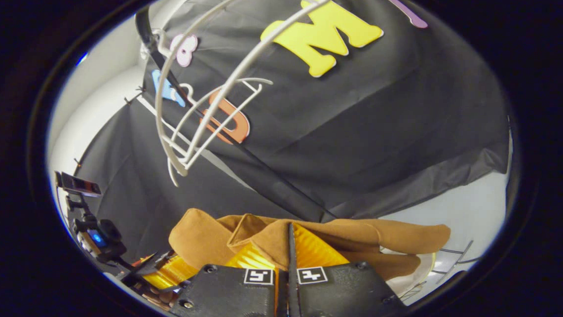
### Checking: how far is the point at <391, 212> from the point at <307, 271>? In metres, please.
The distance is about 1.232 m.

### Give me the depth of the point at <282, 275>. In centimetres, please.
I'd estimate 6.8 cm.

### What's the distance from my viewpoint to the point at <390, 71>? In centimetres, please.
Maybe 38.4 cm.

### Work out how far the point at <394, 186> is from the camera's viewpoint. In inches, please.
The camera is 30.9 in from the point at <394, 186>.

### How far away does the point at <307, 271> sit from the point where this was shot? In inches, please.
I'd say 2.5 in.

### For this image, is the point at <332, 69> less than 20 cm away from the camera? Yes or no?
No

